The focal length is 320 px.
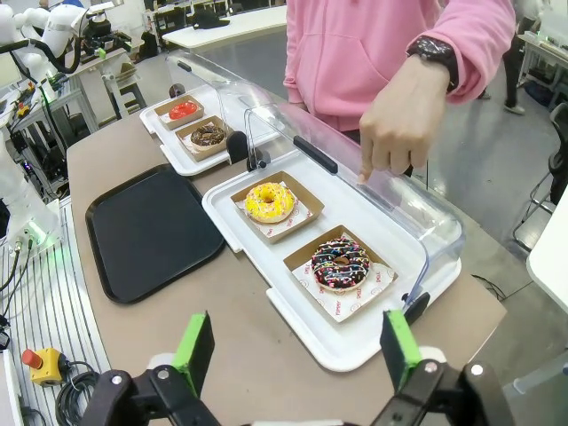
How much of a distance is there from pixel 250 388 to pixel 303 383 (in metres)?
0.074

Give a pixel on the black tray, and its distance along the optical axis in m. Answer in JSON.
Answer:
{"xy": [152, 229], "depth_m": 0.669}

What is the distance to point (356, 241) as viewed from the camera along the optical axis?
513 mm

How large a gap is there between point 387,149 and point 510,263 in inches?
57.91

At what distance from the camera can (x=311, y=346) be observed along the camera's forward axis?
0.416 metres

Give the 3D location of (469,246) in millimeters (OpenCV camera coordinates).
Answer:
(957, 116, 1438)

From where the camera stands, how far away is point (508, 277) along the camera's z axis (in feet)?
4.153

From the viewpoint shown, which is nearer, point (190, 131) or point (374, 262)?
point (374, 262)

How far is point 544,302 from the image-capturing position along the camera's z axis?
1.114m

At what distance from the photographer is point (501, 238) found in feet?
4.648

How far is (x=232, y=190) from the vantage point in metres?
0.678

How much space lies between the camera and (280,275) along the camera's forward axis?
518 millimetres

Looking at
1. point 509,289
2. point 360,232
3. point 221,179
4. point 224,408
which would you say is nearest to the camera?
point 224,408

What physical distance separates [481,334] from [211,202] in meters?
0.547

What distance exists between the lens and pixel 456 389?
0.259ft

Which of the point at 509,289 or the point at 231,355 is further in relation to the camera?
the point at 509,289

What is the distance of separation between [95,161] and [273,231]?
73.9 cm

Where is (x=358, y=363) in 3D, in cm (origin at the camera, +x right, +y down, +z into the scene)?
(10.4, 18.4, 38.9)
